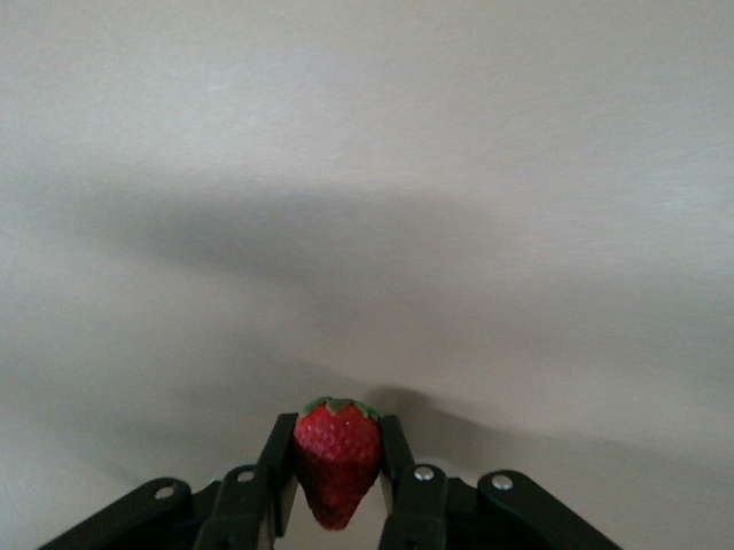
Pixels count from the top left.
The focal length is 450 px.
Work out how far point [112, 521] is from point [604, 510]. Measure in centimeters. Just the number. Answer: 14.7
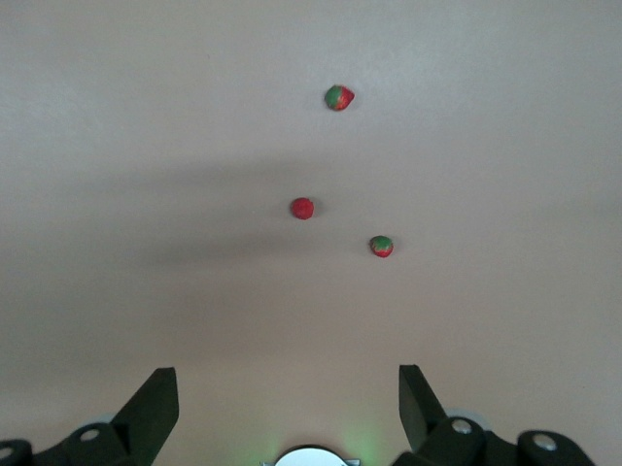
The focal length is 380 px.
Work out how far point [570, 123] is from point [111, 437]. Measure in centimeters. Just the number. Answer: 60.9
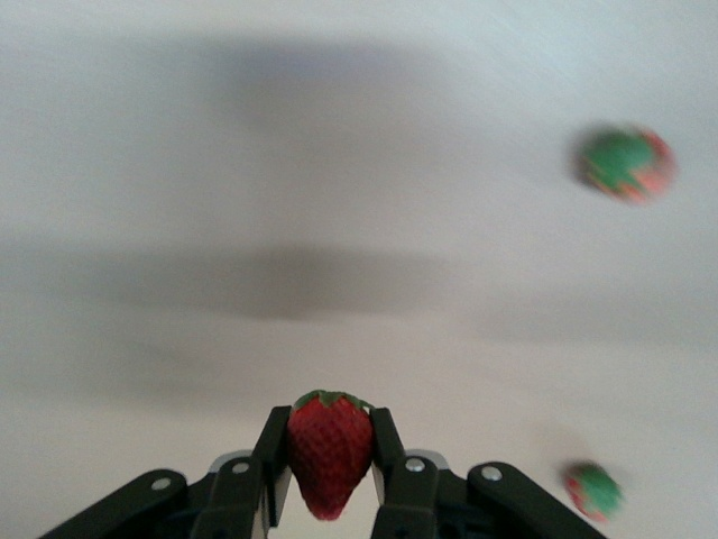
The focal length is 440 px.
Work out how far point [266, 63] is from point [519, 152]. Measure in centimeters. Just the number. Answer: 12.8
